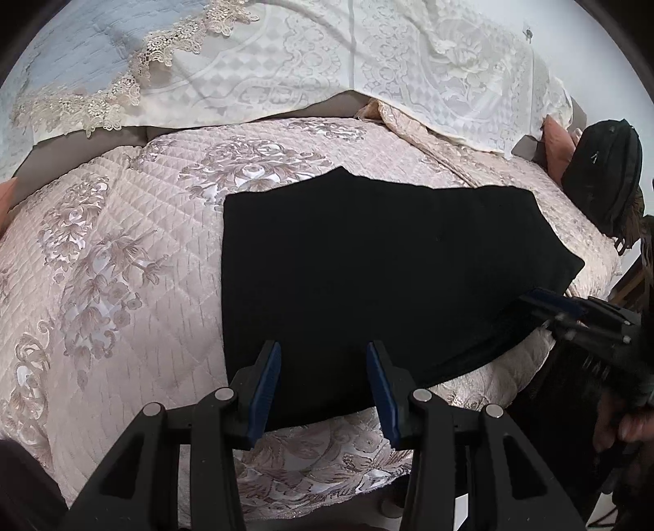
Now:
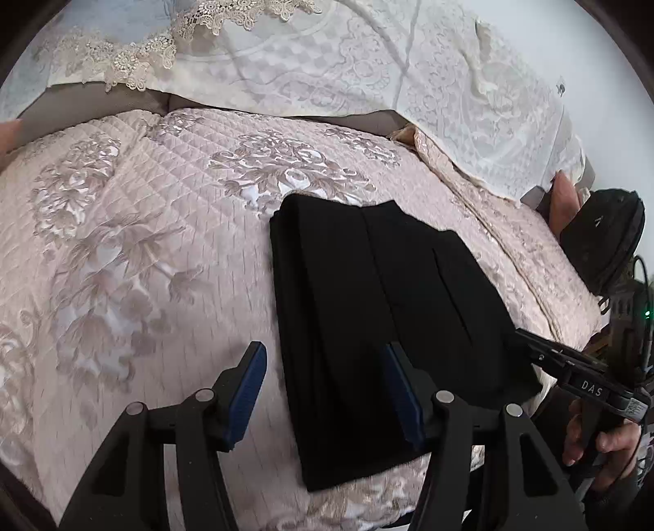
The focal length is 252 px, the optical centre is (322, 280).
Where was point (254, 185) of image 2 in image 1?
[215, 185]
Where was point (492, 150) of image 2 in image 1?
[468, 107]
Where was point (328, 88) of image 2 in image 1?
[283, 85]
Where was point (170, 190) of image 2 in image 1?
[147, 205]
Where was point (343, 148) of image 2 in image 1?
[303, 135]
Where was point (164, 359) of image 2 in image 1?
[135, 327]
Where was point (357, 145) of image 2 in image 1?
[319, 130]
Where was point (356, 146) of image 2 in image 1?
[317, 131]
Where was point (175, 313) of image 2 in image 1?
[145, 292]
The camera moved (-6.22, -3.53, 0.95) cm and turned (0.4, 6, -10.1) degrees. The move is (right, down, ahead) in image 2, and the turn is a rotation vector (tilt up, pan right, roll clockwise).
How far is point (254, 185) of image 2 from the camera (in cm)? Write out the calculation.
Same point in image 1: (215, 185)
Lens distortion: too large to triangulate
Depth by eye ~ 23.9 cm
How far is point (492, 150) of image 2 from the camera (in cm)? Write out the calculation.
Same point in image 1: (468, 107)
Lens distortion: too large to triangulate
Depth by eye ~ 57.7 cm
